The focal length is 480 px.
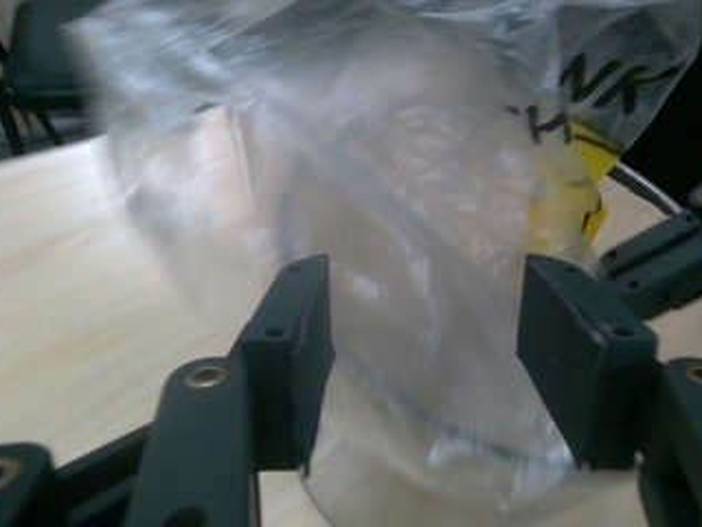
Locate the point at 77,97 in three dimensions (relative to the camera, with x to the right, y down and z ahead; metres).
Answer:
(-0.498, -0.304, 0.899)

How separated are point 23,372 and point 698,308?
48.0 cm

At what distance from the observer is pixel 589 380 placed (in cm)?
7.3

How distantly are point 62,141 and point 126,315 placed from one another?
120.7 cm

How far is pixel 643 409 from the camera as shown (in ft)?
0.227

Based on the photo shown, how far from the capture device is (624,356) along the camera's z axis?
0.228ft

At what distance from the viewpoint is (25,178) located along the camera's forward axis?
14.57 inches

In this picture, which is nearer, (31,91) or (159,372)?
(159,372)

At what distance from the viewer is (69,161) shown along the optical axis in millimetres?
389

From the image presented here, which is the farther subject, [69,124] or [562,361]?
[69,124]

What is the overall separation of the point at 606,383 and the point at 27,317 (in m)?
0.321

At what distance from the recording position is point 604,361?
0.229ft

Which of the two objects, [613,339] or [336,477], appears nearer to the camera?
[613,339]

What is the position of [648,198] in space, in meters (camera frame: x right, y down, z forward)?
(0.313, -0.068, 0.480)

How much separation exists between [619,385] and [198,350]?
26.2 centimetres

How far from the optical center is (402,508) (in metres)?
0.246

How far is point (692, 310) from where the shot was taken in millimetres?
372
